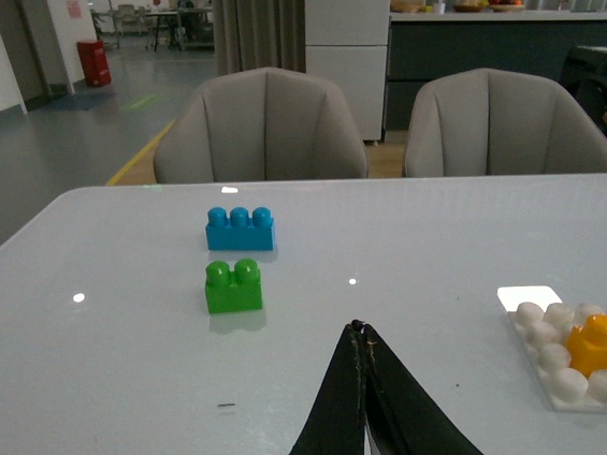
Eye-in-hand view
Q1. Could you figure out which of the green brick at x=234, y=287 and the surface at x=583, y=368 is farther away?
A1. the green brick at x=234, y=287

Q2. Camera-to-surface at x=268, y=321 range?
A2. 49.6 cm

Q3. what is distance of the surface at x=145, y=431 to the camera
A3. 37.1 cm

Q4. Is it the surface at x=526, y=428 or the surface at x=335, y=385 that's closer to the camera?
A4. the surface at x=335, y=385

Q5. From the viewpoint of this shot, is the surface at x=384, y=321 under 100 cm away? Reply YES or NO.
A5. YES

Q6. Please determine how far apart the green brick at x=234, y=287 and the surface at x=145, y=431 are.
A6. 17.1 cm

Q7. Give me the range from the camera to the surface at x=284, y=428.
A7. 36.8 cm

